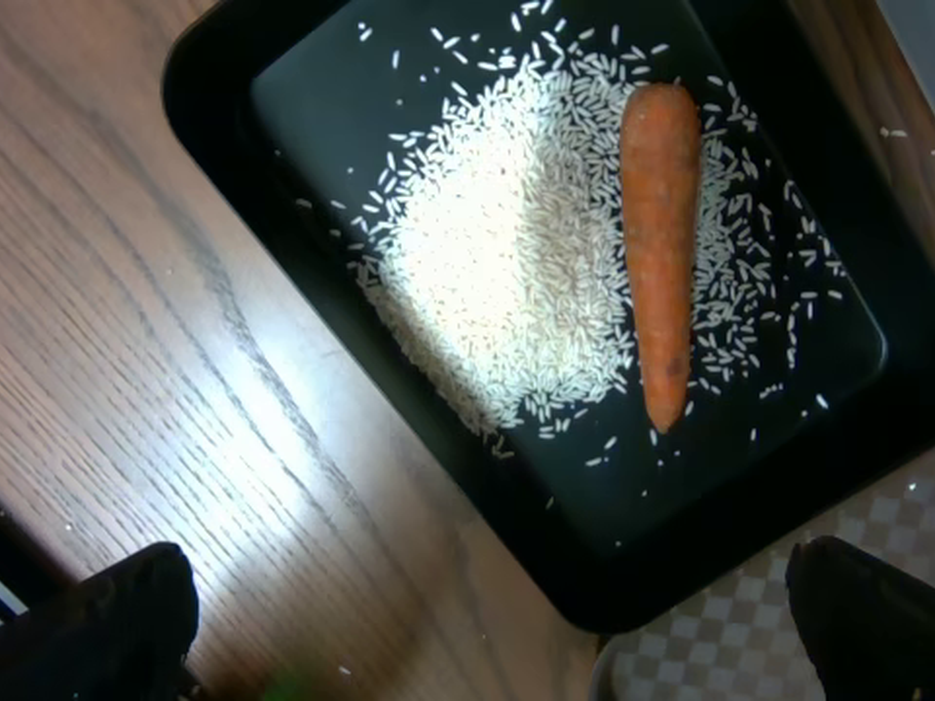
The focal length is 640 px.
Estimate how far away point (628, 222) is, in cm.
23.8
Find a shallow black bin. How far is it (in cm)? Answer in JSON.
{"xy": [230, 117], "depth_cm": 23.5}
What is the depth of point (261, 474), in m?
0.28
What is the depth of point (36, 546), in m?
0.28
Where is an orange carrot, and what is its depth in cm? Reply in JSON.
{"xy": [659, 234], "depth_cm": 22.8}
